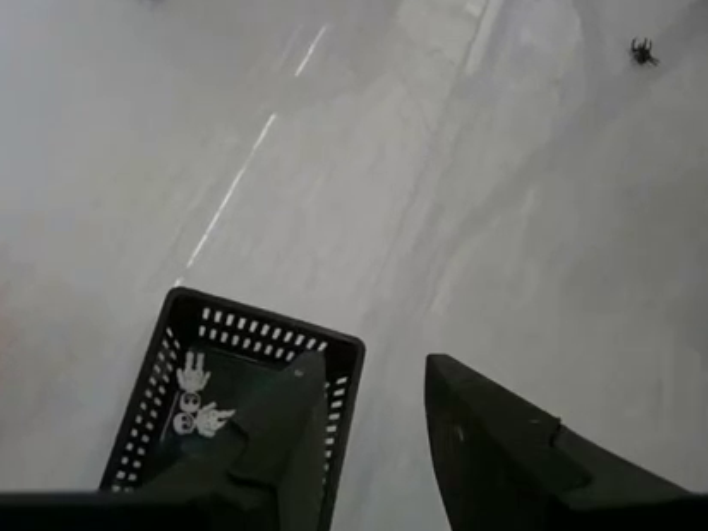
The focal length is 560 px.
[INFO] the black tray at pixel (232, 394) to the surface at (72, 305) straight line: 11 centimetres
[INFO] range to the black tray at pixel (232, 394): 33 centimetres
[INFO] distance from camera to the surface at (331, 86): 44 centimetres
